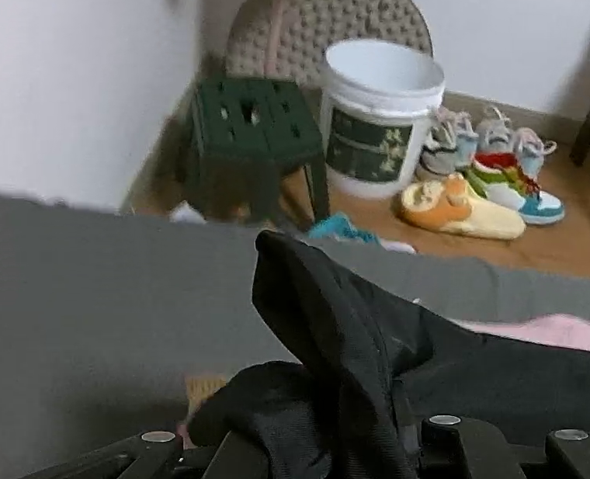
[request] Measured from the camera, is the surface at column 460, row 200 farther than the green stool near column 254, row 136?
[reply] yes
[request] I need the actual distance from the black garment near column 362, row 377 to the grey bed near column 13, row 275, not the on-screen one. In centimetres, please. Number only.
[reply] 26.6
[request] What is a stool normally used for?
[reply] Sitting on
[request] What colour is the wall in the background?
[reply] White
[request] Please tell me the depth of the surface at column 242, row 5 as seen from the camera. In centimetres, please. Number only.
[reply] 117.2
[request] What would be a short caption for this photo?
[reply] Black cloth held up in a room
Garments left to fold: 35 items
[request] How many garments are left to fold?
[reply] There are 35 items left to fold.
[request] Distance to the grey bed near column 13, row 275 exceeds distance to the black garment near column 362, row 377 by how much? In centimetres, please. Number only.
[reply] 20.3
